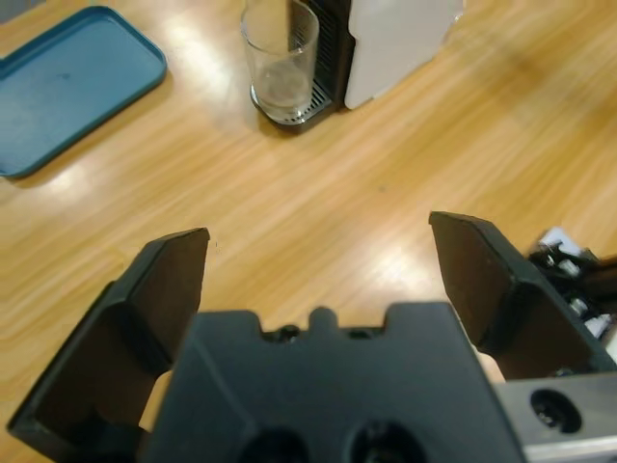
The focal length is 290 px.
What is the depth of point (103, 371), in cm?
6.8
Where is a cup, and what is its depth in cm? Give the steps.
Position in the image: (280, 28)
Edges: (248, 60), (314, 60)
Apparent size = 314 - 248 = 66 px
Real size ≈ 6.5 cm
Depth = focal length × real size / apparent size = 290 × 6.5 / 66 = 28.6 cm
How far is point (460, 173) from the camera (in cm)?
36.2
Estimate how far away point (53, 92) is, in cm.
34.3
